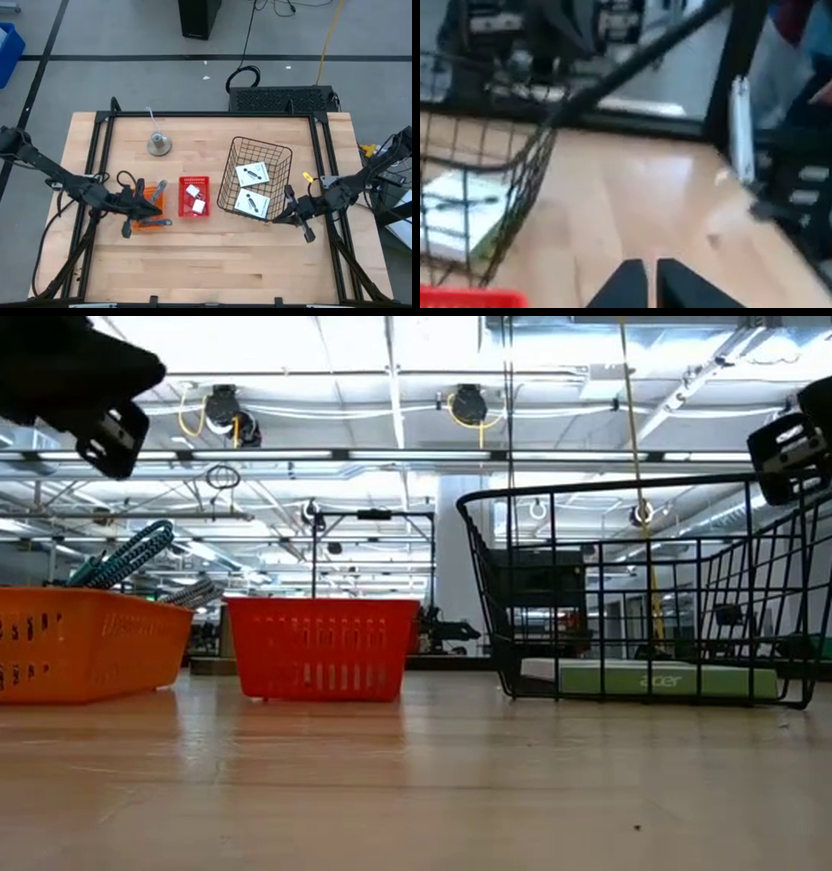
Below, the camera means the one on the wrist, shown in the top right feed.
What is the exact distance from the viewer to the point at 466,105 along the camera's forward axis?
0.668m

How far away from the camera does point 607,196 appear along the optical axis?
0.544m

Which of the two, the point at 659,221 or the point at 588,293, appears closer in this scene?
the point at 588,293

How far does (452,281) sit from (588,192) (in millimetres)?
206

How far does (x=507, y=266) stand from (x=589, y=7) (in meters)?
0.255

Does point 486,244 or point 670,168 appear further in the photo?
point 670,168

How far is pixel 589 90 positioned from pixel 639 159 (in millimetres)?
129

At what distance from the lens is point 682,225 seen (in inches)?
20.22

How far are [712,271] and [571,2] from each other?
0.283m

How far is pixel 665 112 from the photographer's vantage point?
0.789 m

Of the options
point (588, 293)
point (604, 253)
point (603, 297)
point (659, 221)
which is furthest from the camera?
point (659, 221)

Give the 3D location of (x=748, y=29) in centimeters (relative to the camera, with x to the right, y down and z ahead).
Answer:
(16.6, -16.9, 69.3)

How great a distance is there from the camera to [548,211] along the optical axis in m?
0.487

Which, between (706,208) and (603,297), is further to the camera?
(706,208)

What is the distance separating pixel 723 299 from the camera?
82mm

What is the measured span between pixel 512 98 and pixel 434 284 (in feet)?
1.271

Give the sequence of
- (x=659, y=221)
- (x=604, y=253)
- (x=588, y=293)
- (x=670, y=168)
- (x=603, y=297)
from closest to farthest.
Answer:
(x=603, y=297)
(x=588, y=293)
(x=604, y=253)
(x=659, y=221)
(x=670, y=168)

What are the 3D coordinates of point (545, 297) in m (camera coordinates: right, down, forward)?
(-0.062, 0.111, 0.368)

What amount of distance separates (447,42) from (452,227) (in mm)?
336

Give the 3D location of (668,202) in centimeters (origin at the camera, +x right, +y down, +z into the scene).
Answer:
(4.7, 5.5, 55.6)

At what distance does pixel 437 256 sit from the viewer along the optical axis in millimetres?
386

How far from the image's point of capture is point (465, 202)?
0.398 m

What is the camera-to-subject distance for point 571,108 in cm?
70.8
